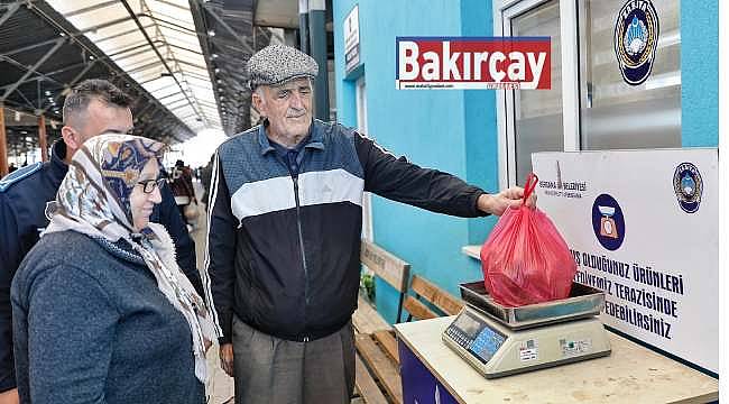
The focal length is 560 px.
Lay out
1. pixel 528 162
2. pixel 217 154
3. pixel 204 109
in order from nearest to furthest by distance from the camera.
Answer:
pixel 217 154 < pixel 528 162 < pixel 204 109

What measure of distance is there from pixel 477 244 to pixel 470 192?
897 millimetres

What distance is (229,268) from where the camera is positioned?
1.99 m

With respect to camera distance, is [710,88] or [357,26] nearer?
[710,88]

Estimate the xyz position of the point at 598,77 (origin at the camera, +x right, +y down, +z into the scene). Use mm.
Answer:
(855, -453, 2059)

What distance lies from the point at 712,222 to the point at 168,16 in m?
11.5

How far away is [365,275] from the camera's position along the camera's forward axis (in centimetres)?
526

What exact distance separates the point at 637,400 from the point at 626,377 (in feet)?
0.38

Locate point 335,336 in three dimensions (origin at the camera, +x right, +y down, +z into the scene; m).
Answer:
(-0.10, 0.47, 1.98)

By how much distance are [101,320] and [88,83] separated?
1108 millimetres

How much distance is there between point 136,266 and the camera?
53.0 inches

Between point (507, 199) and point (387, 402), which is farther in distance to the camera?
point (387, 402)

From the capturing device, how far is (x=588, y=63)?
212 centimetres

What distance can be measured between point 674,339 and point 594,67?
1.09 metres

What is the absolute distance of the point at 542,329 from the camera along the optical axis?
54.2 inches

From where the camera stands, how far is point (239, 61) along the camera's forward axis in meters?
10.4

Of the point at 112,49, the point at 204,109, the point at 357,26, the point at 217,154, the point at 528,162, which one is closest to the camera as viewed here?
the point at 217,154

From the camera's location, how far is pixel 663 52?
1678 mm

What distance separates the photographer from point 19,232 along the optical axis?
1728 mm

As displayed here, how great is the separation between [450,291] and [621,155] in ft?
5.30

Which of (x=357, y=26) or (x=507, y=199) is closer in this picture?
(x=507, y=199)

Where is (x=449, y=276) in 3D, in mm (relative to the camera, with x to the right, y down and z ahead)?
(451, 398, 3000)

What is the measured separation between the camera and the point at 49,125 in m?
10.9
